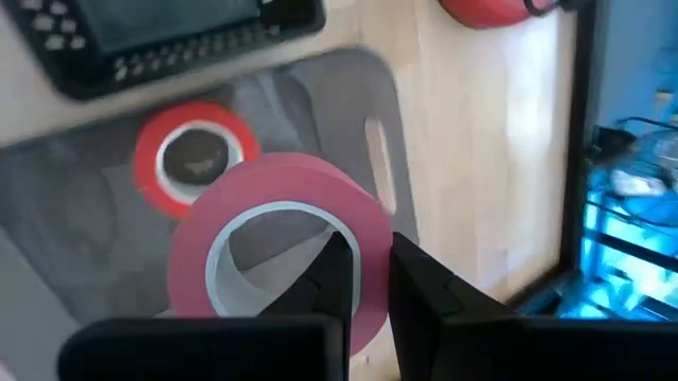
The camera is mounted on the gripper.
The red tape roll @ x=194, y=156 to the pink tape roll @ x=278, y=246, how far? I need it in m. 0.087 m
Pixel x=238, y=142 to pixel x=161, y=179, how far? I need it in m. 0.043 m
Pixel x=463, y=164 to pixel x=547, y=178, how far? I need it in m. 0.143 m
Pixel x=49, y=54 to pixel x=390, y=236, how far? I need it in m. 0.132 m
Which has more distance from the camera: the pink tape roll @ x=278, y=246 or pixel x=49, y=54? The pink tape roll @ x=278, y=246
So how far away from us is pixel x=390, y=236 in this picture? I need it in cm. 9.2 cm
